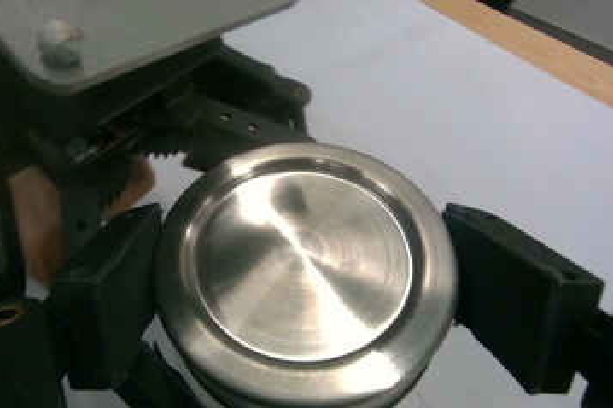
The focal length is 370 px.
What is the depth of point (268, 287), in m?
0.078
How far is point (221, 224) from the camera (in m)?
0.085
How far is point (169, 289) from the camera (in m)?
0.078
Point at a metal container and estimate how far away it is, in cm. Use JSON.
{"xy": [306, 265], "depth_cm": 8.1}
